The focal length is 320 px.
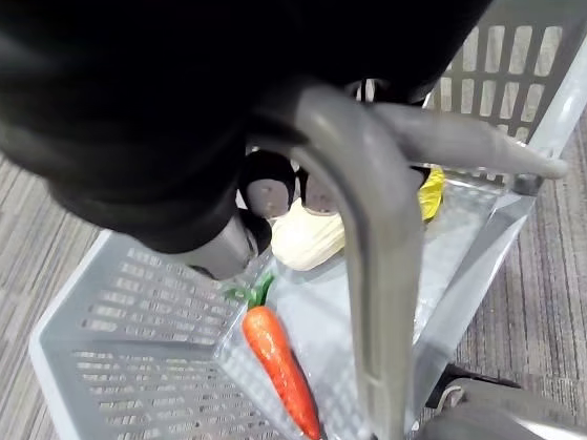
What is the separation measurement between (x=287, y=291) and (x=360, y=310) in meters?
0.34

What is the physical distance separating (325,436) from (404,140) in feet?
1.19

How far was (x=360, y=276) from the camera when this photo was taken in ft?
0.24

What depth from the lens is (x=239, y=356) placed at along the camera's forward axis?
0.40 meters

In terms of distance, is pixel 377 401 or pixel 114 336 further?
pixel 114 336

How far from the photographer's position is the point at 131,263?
0.30m

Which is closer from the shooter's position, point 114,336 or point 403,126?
point 403,126

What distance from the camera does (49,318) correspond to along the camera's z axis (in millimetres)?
259

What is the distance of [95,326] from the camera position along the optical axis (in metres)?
0.29

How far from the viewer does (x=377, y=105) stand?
6.8cm

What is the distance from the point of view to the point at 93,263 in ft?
0.90

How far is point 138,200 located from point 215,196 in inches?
0.67

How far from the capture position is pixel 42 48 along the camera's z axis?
40 mm

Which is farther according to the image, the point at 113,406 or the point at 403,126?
the point at 113,406

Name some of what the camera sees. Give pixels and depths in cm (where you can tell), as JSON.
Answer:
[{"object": "pale vegetable", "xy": [309, 237]}, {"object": "orange carrot", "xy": [279, 367], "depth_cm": 34.9}]

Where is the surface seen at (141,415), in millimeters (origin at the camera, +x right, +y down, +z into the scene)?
(-126, 162, 250)

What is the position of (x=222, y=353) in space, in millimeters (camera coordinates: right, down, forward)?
(-94, 175, 406)

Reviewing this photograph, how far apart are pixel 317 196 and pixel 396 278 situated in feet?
0.14
